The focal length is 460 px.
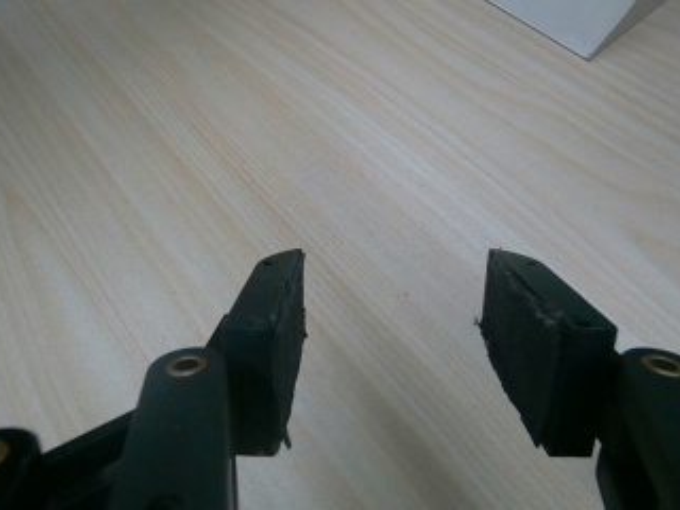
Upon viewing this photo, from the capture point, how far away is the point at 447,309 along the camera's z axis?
0.162m

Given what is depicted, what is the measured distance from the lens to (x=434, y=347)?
156 millimetres

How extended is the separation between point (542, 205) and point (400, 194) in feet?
0.181

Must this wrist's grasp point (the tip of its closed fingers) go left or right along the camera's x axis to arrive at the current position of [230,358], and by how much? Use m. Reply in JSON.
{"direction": "left", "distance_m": 0.029}

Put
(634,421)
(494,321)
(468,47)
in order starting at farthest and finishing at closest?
(468,47) → (494,321) → (634,421)

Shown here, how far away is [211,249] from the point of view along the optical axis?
0.181 m

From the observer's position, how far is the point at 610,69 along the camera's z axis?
205 millimetres

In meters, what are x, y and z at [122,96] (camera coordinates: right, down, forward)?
(-0.104, -0.076, 0.223)

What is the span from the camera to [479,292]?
0.163 metres

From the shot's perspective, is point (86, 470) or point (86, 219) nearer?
point (86, 470)

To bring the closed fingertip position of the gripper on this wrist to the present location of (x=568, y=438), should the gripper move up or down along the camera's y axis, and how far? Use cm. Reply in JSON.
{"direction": "down", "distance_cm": 2.4}

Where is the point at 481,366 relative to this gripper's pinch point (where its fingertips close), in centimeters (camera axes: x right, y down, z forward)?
(3.5, 3.1, 4.0)

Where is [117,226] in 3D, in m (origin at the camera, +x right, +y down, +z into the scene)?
(-0.090, -0.012, 0.190)

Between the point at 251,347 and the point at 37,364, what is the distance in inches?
5.33

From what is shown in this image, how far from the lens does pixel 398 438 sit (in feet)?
0.473

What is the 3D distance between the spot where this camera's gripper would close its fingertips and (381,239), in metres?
0.066

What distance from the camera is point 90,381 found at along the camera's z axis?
0.532ft

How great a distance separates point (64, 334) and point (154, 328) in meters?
0.033

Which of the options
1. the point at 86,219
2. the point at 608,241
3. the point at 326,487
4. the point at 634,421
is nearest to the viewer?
the point at 634,421

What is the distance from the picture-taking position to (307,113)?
0.208 metres

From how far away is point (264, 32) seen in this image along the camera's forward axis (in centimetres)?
23.5

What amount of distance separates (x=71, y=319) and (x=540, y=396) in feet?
0.541

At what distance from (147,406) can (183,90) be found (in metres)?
0.194

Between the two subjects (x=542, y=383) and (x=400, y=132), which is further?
(x=400, y=132)

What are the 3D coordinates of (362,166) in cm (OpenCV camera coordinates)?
(1.0, -3.7, 19.2)

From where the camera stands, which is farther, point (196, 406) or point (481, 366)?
point (481, 366)

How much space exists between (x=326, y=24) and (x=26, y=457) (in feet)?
0.750
